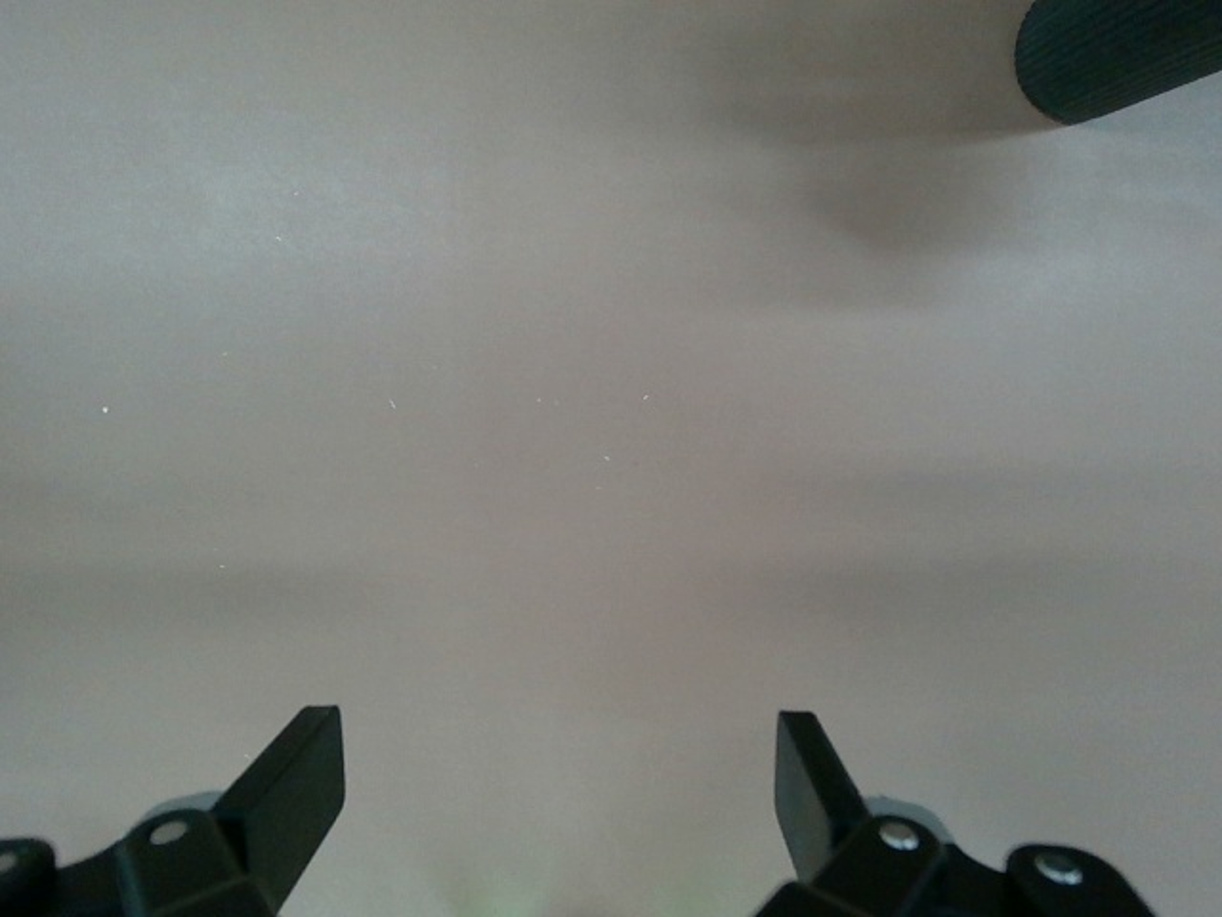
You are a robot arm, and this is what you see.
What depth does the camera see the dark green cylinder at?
442 mm.
